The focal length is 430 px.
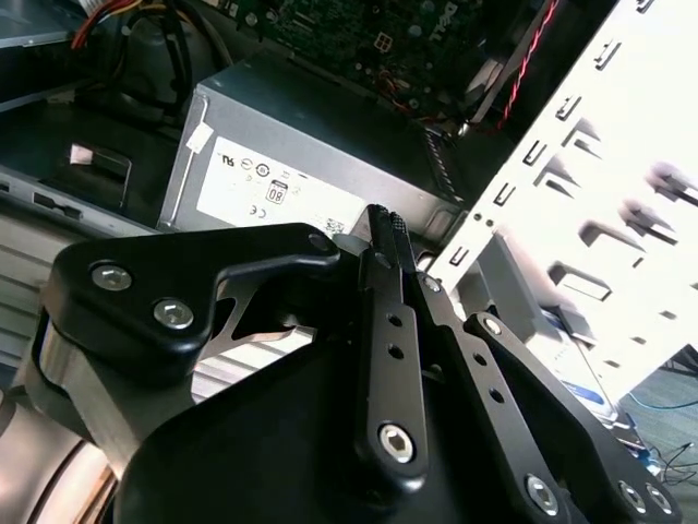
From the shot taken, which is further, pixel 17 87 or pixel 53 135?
pixel 53 135

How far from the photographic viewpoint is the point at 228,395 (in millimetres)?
70

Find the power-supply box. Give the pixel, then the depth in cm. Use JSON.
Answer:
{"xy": [283, 165], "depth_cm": 21.0}

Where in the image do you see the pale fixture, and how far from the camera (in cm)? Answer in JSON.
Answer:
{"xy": [611, 165], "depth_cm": 35.8}

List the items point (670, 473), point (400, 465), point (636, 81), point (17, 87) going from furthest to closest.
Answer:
point (670, 473)
point (636, 81)
point (17, 87)
point (400, 465)

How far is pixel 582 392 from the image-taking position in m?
0.341

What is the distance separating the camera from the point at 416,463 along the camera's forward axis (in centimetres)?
6.2

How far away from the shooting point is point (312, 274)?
11.2 centimetres

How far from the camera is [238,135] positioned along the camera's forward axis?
0.665 ft

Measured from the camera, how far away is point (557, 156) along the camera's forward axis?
35.4 centimetres

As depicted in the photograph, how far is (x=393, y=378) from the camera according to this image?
7.6cm

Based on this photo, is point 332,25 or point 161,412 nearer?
point 161,412

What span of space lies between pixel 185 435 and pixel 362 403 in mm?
26

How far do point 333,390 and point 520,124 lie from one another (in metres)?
0.161

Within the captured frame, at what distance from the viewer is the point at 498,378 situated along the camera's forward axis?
9.0 centimetres

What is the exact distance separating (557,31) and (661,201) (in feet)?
0.923

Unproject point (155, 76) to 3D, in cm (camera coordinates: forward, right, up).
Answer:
(33.1, -14.9, 14.1)

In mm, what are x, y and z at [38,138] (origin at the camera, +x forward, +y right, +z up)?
(265, -192, 75)

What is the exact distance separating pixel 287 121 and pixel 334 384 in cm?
15.3
